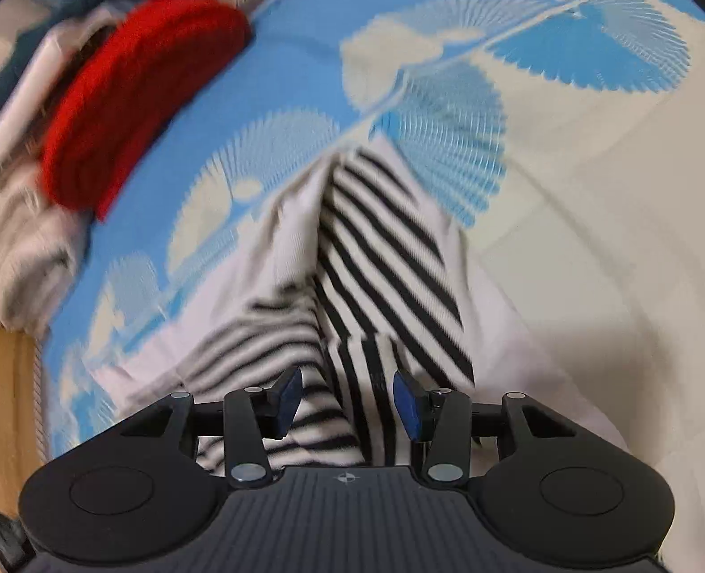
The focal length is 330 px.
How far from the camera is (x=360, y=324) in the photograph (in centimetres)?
21.4

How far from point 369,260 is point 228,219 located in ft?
0.67

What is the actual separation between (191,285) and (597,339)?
381 mm

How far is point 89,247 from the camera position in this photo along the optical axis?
656 millimetres

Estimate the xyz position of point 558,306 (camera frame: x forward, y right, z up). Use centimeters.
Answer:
(16.9, 12.0, -1.1)

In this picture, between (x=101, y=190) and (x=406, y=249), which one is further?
(x=101, y=190)

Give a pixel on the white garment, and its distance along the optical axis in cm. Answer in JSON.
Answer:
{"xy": [351, 275], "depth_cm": 22.7}

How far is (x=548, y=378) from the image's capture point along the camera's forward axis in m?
0.16

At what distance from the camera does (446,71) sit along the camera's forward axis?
264 mm

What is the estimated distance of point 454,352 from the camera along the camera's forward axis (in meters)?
0.18

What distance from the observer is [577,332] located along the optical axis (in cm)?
15.9

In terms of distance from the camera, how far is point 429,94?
265 mm

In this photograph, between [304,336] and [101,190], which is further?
[101,190]

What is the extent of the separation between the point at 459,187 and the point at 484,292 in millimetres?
82

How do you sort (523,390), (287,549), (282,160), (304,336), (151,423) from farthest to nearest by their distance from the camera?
(282,160)
(304,336)
(523,390)
(151,423)
(287,549)

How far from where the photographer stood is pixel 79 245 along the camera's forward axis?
621 mm

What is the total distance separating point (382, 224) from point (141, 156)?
0.67 meters

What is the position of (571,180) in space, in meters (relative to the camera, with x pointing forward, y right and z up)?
(0.184, 0.148, 0.073)
